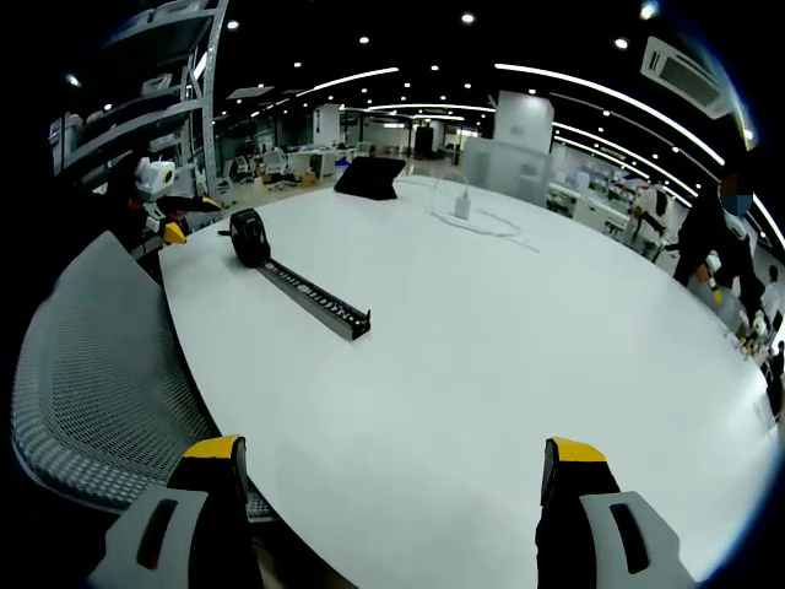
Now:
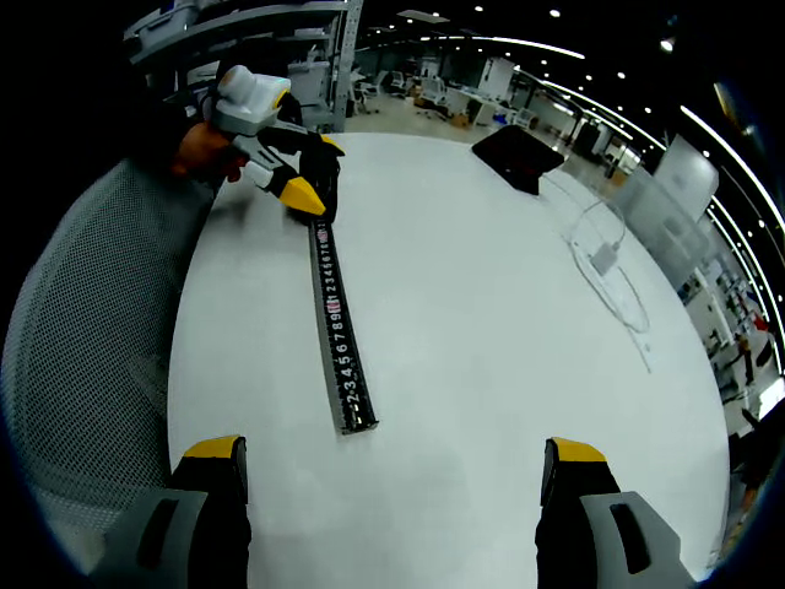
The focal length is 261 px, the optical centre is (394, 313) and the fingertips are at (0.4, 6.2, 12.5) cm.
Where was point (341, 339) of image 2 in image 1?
[321, 298]
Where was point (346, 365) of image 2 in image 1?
[331, 305]
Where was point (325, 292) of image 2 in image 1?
[295, 286]
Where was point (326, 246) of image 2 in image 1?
[277, 268]
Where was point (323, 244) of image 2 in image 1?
[273, 269]
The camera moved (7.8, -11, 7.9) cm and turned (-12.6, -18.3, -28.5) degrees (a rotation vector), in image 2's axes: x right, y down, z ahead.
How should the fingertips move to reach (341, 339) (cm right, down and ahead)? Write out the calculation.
In image 1: (321, 298)
Lens distortion: small
With the camera's turn undone = (321, 298) rotated by (12.6, 18.3, 28.5) degrees = (432, 228)
Parallax in y = 228 - 339 = -111 px
Pixels from centre = 228 - 313 = -85 px
Depth = (focal length * move down - pixels from centre * move ahead) / parallax = (261 * (-11) - (-85) * 7.9) / (-111) = (-2871 - (-671.5)) / (-111) = -2199.5 / (-111) = 19.8 cm
Right of the camera = (x - centre x) * depth / focal length = (341 - 394) * 19.8 / 261 = -4.0 cm
Down from the camera = (y - centre y) * depth / focal length = (339 - 313) * 19.8 / 261 = 2.0 cm
Offset = (right, down, depth) - fingertips = (-4.0, 2.0, 19.8) - (0.4, 6.2, 12.5) = (-4.4, -4.2, 7.3) cm
Would the fingertips close on that exact spot? no
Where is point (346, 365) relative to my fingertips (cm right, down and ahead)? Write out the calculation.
In image 1: (331, 305)
Lens distortion: small
With the camera's turn undone = (331, 305) rotated by (12.6, 18.3, 28.5) degrees = (438, 239)
Parallax in y = 239 - 365 = -126 px
Pixels from centre = 239 - 313 = -74 px
Depth = (focal length * move down - pixels from centre * move ahead) / parallax = (261 * (-11) - (-74) * 7.9) / (-126) = (-2871 - (-584.6)) / (-126) = -2286.4 / (-126) = 18.1 cm
Right of the camera = (x - centre x) * depth / focal length = (346 - 394) * 18.1 / 261 = -3.3 cm
Down from the camera = (y - centre y) * depth / focal length = (365 - 313) * 18.1 / 261 = 3.6 cm
Offset = (right, down, depth) - fingertips = (-3.3, 3.6, 18.1) - (0.4, 6.2, 12.5) = (-3.7, -2.6, 5.6) cm
Would the fingertips close on that exact spot? no
